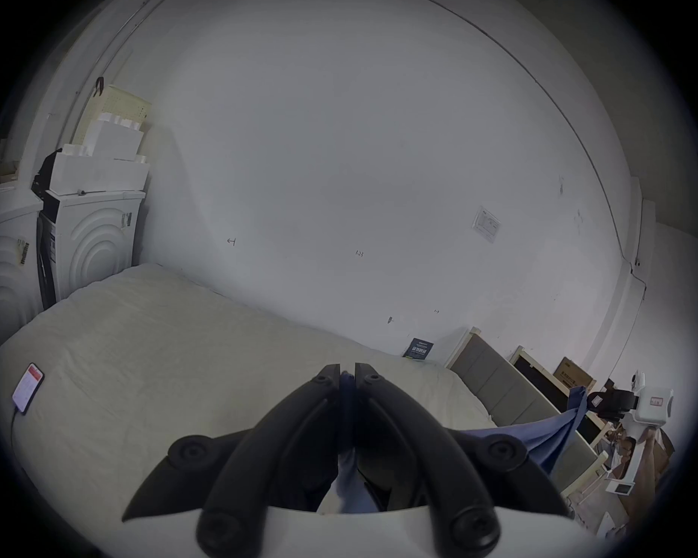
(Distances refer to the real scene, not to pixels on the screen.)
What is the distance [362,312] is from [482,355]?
0.805m

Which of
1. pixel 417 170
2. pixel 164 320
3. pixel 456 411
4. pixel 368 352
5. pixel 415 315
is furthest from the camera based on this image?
pixel 415 315

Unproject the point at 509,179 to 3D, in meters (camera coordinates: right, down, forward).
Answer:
(1.066, -0.659, 1.060)

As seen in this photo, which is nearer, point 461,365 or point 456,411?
point 456,411

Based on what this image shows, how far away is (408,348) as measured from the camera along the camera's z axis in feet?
4.307

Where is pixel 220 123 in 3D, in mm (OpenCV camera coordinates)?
(-672, -819, 794)

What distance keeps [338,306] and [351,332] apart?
0.618 feet

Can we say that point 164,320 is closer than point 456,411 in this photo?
Yes

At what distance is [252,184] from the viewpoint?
926 mm

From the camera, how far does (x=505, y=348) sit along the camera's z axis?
1.486 metres

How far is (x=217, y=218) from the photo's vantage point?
0.947m

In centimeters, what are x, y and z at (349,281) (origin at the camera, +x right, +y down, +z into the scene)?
(0.0, 1.5, 113.4)

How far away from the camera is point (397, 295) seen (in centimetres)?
119.4

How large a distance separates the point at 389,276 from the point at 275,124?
1012 millimetres

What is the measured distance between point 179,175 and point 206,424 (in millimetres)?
1189

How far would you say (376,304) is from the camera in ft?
3.915

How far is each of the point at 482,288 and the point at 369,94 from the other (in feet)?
4.483

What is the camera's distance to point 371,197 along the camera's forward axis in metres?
1.022

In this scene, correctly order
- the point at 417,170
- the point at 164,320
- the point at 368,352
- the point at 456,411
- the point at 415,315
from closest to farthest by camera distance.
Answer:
the point at 164,320
the point at 456,411
the point at 417,170
the point at 368,352
the point at 415,315

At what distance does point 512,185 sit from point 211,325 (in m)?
1.870

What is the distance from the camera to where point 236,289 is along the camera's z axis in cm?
106.3

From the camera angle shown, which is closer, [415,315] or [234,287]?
[234,287]

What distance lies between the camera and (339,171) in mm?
966
